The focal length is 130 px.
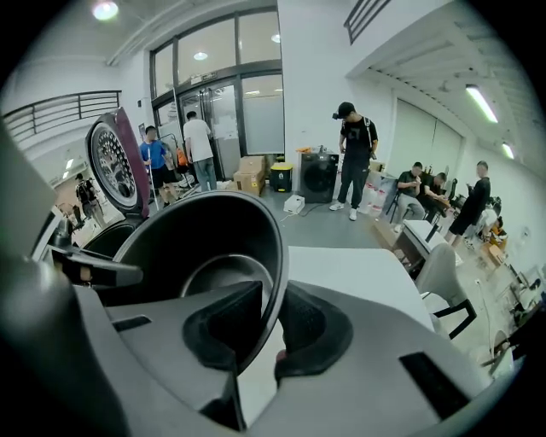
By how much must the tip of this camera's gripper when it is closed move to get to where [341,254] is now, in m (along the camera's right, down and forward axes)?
(0.237, 0.074, 0.271)

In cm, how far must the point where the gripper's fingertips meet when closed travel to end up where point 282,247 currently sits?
3.2

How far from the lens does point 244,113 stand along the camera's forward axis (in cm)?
232.3

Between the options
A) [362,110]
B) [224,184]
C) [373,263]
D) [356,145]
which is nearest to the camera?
[373,263]

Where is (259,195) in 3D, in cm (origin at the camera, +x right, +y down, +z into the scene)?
(-21.2, -40.0, 246.8)

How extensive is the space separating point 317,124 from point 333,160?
96.9 centimetres

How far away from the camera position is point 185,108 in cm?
220.6

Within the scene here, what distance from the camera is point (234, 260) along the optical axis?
19.6cm

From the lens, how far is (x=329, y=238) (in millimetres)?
1485

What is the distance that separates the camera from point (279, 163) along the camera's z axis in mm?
2551

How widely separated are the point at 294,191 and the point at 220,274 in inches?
101.61

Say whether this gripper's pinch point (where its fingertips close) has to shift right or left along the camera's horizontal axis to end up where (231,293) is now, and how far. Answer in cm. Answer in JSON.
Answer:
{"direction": "left", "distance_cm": 2.2}

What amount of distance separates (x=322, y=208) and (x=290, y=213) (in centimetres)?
56.9

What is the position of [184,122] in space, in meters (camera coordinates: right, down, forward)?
(-2.102, -2.281, 2.388)

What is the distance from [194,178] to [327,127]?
3.421 metres

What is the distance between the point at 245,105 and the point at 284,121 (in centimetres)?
95.0

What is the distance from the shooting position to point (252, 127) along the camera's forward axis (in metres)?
2.476

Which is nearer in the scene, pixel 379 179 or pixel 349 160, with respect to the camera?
pixel 349 160

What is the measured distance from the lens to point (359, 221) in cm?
172.2

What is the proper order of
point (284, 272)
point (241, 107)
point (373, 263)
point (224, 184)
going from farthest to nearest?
point (224, 184), point (241, 107), point (373, 263), point (284, 272)

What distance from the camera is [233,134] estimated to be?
2.573m

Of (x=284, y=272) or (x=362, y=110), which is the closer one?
(x=284, y=272)

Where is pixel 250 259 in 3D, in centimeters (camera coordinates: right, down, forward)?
(-3.1, 6.8, 19.0)

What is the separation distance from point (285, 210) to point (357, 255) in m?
1.679

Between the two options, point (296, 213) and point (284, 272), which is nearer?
point (284, 272)

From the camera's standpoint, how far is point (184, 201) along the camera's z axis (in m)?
0.161

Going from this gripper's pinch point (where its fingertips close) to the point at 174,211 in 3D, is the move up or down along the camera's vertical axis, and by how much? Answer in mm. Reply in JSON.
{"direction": "up", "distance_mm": 59}
